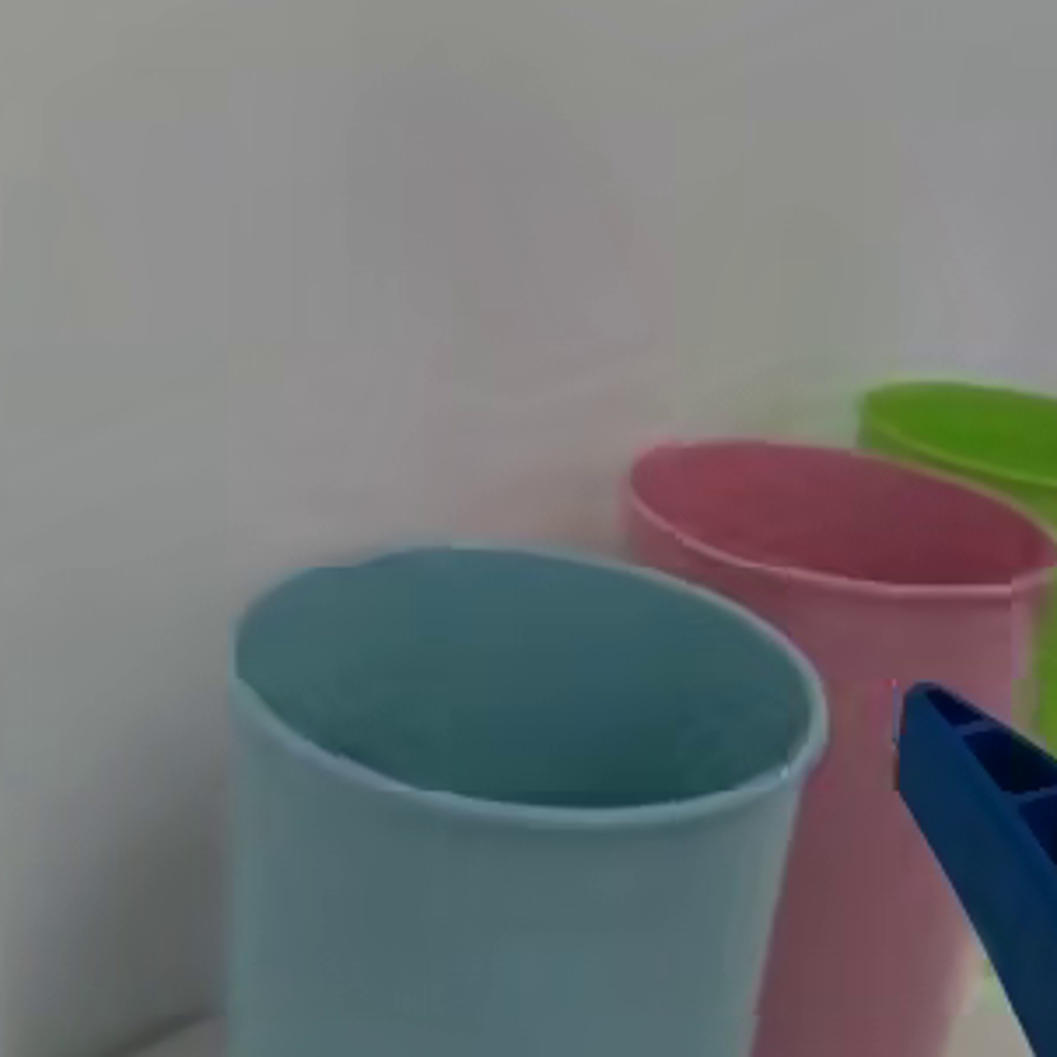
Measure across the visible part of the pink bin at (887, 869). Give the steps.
True span: about 24.1 cm
Edges: (825, 444), (944, 1045)
Span in the image = sqrt((944 - 825)^2 + (1045 - 444)^2) = 613 px
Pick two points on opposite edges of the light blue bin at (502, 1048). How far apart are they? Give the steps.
True span: about 13.7 cm
Edges: (228, 1004), (749, 1010)
Span in the image = sqrt((749 - 228)^2 + (1010 - 1004)^2) = 521 px
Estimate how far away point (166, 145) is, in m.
0.445
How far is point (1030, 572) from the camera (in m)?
0.509
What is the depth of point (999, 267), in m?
0.795
